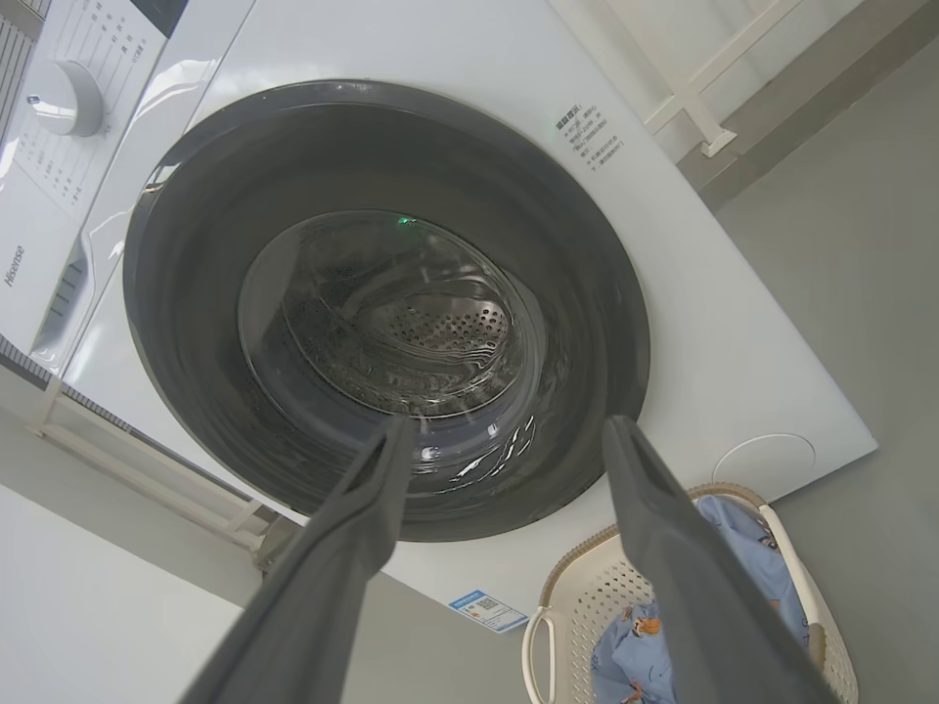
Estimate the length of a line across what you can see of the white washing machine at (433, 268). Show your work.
Actual size: about 84.0 cm
Endpoints: (35, 48), (814, 479)
Size in pixels = sqrt((814 - 35)^2 + (479 - 48)^2) = 890 px
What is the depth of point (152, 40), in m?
0.344
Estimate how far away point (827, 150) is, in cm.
94.9
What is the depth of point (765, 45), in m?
1.147
